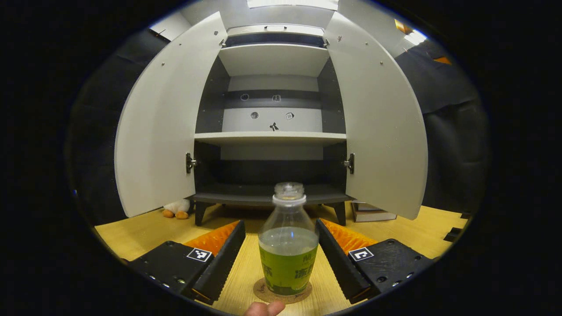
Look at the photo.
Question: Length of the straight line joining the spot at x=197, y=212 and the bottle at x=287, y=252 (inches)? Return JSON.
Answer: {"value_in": 16.1}

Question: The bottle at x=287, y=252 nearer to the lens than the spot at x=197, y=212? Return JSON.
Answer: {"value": true}

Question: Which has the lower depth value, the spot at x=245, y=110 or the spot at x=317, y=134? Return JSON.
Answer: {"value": "spot at x=317, y=134"}

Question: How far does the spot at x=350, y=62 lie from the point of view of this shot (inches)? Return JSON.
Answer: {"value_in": 11.5}

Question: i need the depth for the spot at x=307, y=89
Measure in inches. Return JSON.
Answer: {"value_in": 26.1}

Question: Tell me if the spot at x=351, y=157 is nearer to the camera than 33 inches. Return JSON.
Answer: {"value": true}

